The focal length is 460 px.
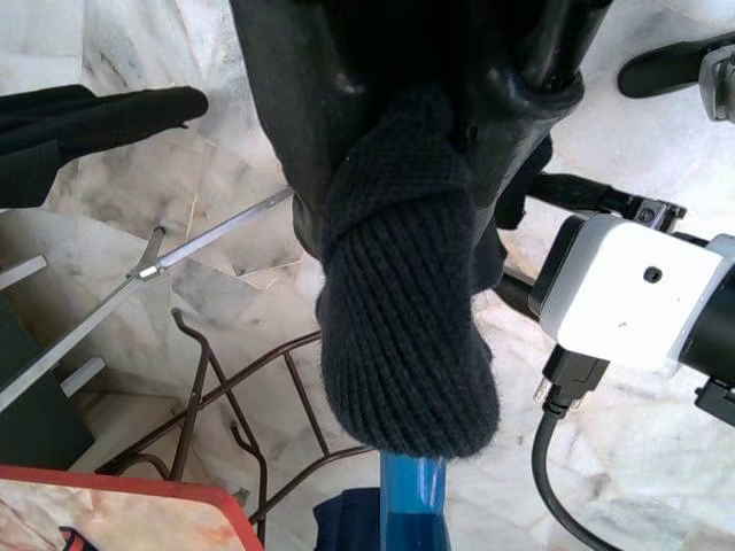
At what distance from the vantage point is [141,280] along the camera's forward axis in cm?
80.7

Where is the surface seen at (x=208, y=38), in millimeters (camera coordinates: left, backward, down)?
(307, -860, -460)

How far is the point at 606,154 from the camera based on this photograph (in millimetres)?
778

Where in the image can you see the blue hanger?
(411, 518)

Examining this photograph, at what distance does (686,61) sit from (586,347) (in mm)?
706

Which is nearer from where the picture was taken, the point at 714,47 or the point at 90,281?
the point at 714,47

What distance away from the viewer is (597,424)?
1.046 meters

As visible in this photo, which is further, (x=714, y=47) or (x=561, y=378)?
(x=714, y=47)

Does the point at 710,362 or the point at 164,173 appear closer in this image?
the point at 710,362

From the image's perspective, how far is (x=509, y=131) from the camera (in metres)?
0.063

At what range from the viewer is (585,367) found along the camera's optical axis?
0.180m

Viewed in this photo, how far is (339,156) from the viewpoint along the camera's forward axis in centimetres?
6.3

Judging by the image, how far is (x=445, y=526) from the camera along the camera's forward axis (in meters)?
0.103

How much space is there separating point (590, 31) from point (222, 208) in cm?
104.6

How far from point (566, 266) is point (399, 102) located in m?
0.112

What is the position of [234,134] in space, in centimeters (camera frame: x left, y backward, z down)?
(28.0, -94.0, -30.2)

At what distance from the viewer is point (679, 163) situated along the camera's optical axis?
75.5 cm

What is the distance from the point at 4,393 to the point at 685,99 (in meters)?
1.071
